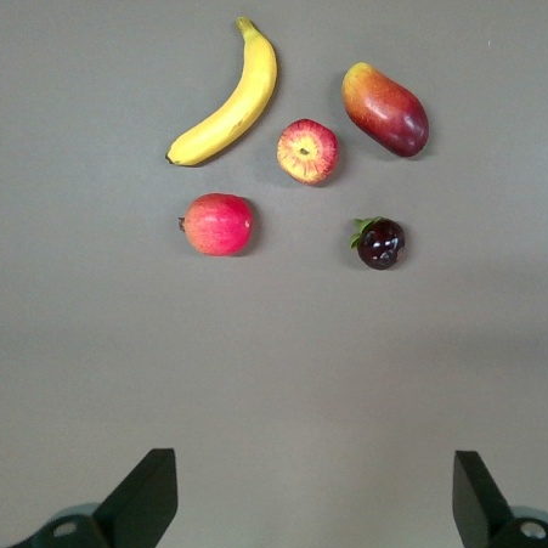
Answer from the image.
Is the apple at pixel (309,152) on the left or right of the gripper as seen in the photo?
It's left for the apple at pixel (309,152).
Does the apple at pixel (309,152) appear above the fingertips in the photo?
Yes.
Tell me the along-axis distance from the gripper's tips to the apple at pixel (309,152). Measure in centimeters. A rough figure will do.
Looks like 38 centimeters.
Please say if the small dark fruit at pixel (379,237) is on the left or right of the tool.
My answer: right.
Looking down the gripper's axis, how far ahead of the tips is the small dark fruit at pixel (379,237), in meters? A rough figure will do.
I'd say 0.40 meters.
